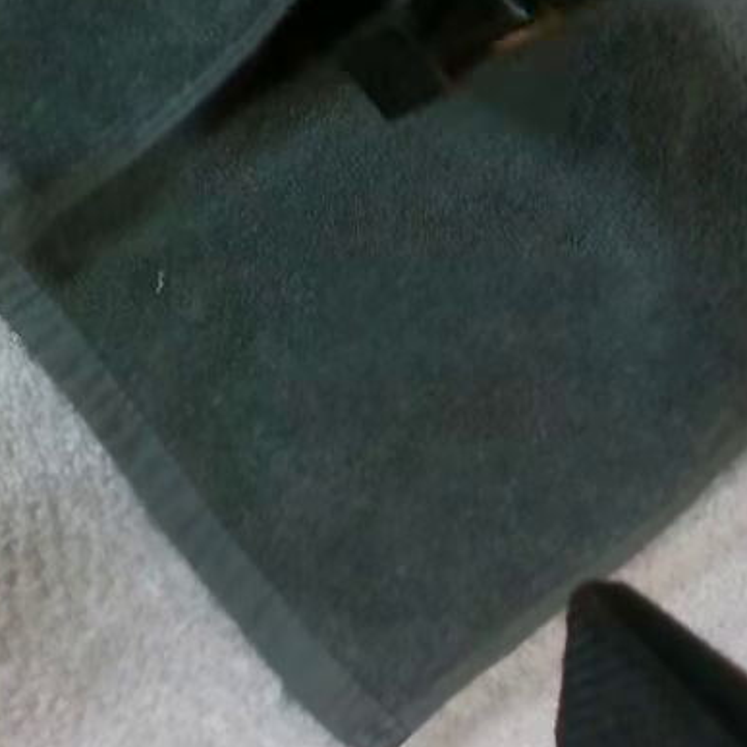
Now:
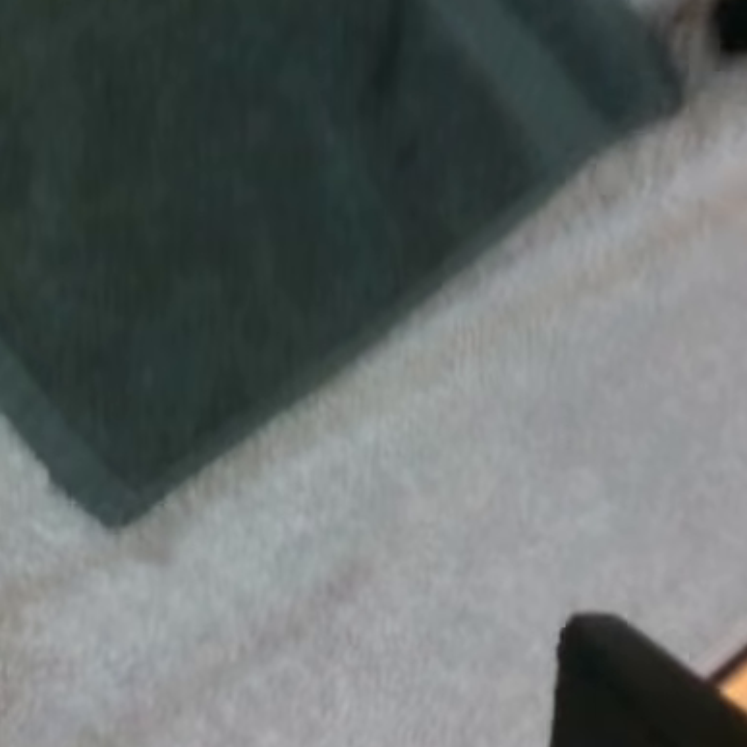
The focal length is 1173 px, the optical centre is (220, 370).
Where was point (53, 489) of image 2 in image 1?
[286, 701]
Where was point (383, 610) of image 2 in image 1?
out of view
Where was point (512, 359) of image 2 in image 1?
out of view
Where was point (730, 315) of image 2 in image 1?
out of view
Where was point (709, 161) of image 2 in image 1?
out of view
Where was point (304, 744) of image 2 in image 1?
out of view
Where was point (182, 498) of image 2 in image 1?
[445, 707]
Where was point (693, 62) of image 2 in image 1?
out of view
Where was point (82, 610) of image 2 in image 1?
out of view
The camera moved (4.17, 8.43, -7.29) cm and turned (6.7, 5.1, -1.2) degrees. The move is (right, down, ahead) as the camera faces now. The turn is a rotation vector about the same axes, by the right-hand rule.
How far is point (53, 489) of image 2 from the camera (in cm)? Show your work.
Same point in image 1: (286, 701)
Lens distortion: small
Corrected for the turn = (286, 701) rotated by (-6.7, -5.1, 1.2) degrees = (173, 855)
Disparity in y = 855 - 489 = 366 px
Pixels from centre = 855 - 370 = 485 px
Depth = (focal length * move down - pixels from centre * move ahead) / disparity = (1173 * 8.43 - 485 * (-7.29)) / 366 = (9888.39 - (-3535.65)) / 366 = 13424.04 / 366 = 36.7 cm
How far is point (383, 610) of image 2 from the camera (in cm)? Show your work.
Same point in image 1: out of view, so can't triangulate
Depth by eye ~ 38.2 cm
